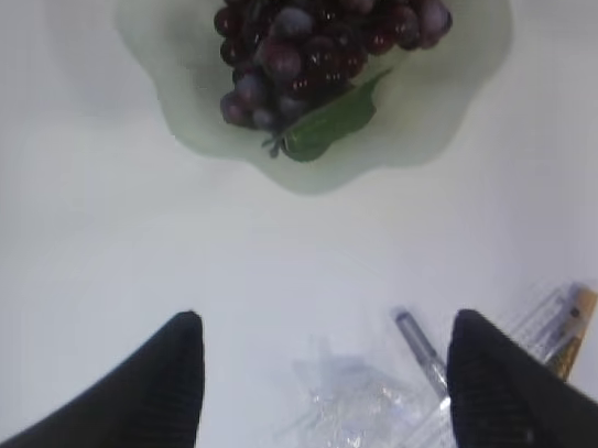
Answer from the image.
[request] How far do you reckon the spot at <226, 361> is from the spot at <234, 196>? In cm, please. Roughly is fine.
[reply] around 11 cm
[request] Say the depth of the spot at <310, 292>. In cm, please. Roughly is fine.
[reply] around 36 cm
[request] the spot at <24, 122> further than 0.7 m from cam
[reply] no
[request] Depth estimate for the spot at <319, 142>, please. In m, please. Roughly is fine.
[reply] around 0.31 m
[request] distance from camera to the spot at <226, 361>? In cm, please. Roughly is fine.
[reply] around 36 cm
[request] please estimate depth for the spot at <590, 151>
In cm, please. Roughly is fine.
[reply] around 35 cm
